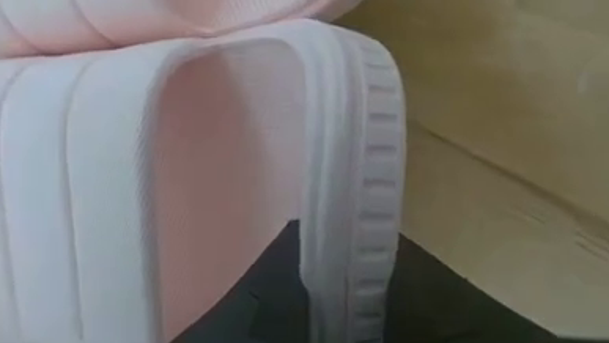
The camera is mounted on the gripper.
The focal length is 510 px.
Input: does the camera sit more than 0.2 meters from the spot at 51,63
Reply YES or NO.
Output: NO
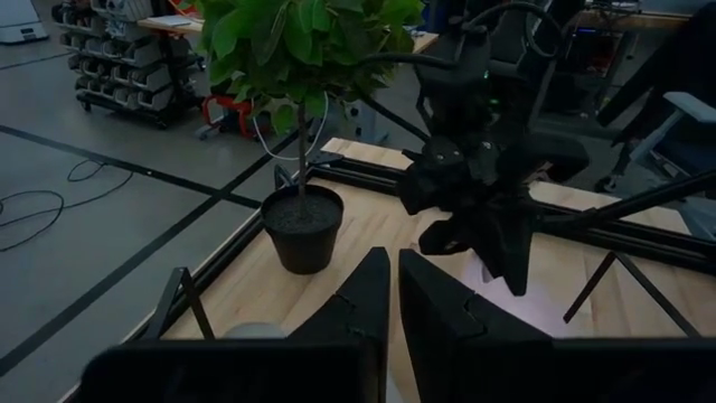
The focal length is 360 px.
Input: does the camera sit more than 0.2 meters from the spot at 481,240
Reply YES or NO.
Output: YES
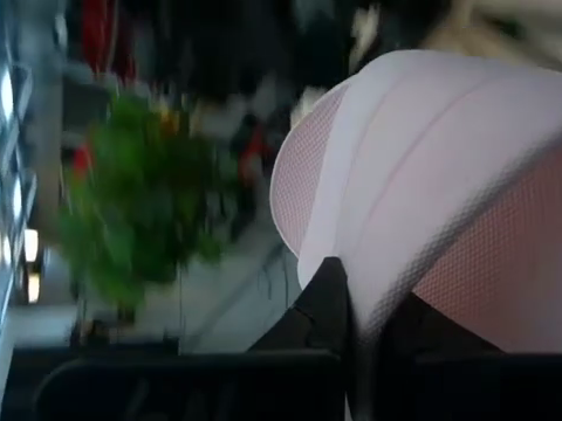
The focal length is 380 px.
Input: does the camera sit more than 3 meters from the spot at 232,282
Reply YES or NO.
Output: YES
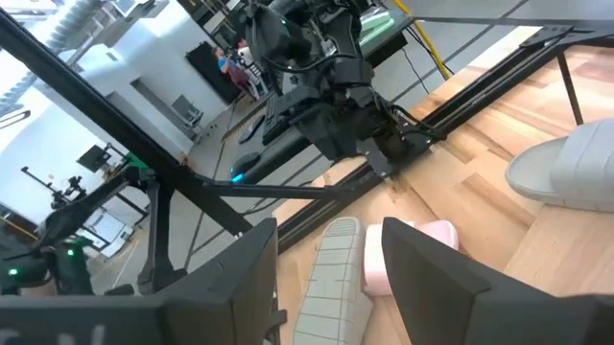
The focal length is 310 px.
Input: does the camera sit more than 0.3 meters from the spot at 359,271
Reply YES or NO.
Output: YES
